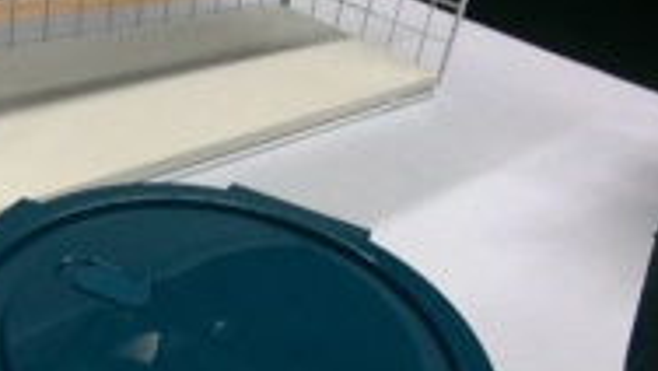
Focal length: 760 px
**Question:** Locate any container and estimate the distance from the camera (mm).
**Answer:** column 232, row 369, 177mm

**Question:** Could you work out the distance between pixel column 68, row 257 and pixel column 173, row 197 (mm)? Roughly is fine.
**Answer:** About 46mm

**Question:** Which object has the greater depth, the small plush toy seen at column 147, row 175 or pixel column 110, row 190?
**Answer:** I don't see a small plush toy.

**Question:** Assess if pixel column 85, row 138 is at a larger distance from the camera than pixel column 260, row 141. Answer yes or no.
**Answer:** No

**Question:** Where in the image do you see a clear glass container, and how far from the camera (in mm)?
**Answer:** No clear glass container in view, so I can't say.

